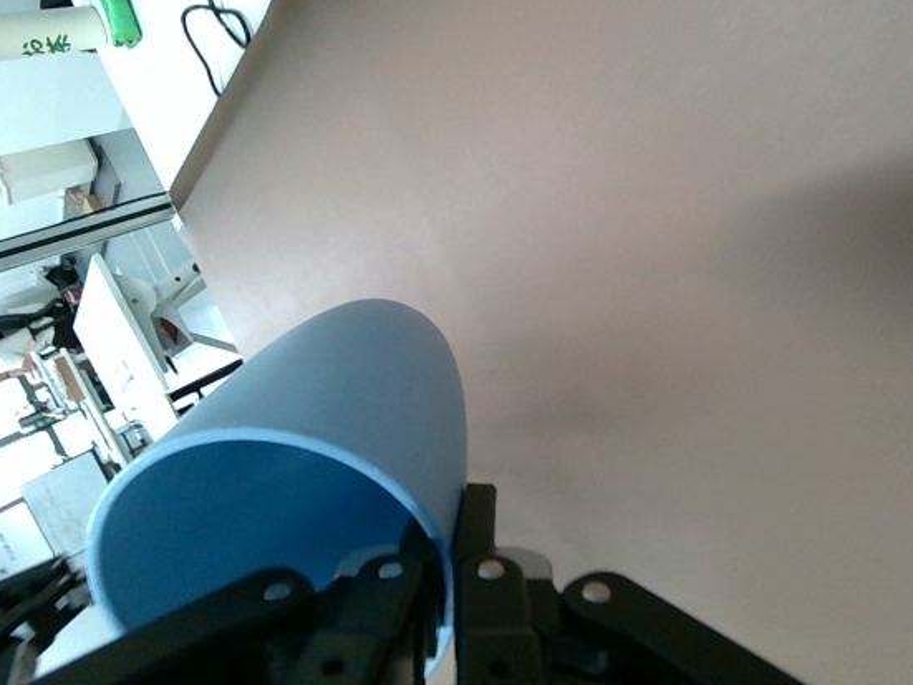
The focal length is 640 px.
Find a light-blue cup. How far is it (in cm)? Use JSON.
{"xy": [305, 465], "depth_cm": 20.7}
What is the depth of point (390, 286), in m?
0.70
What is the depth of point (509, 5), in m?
0.43
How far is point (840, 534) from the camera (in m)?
0.41
